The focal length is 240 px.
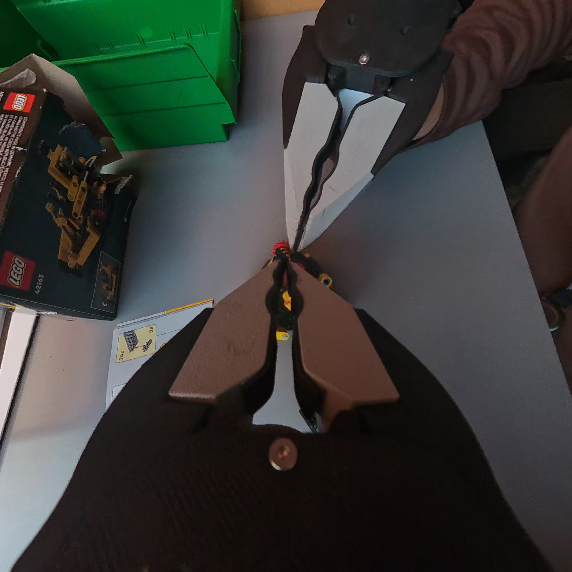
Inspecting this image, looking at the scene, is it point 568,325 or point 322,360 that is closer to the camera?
point 322,360

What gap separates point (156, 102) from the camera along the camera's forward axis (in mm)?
233

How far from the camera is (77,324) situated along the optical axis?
0.245 meters

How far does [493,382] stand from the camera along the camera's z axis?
197 mm

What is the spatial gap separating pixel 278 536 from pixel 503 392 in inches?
9.45

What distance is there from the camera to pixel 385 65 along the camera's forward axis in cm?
13.3

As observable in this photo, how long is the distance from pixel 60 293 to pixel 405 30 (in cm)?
27.6

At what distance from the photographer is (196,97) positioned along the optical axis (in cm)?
22.8

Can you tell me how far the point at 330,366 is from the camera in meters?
0.073

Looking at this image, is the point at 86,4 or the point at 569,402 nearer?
the point at 569,402

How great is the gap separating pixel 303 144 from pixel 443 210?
0.563 feet

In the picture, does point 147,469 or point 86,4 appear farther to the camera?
point 86,4

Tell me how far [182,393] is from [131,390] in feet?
0.047

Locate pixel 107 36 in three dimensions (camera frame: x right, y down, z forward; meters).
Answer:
(-0.247, -0.345, 0.332)

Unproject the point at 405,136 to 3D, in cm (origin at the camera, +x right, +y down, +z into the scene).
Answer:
(6.7, -8.4, 13.5)

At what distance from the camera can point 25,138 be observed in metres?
0.151

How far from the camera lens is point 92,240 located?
21.0 centimetres

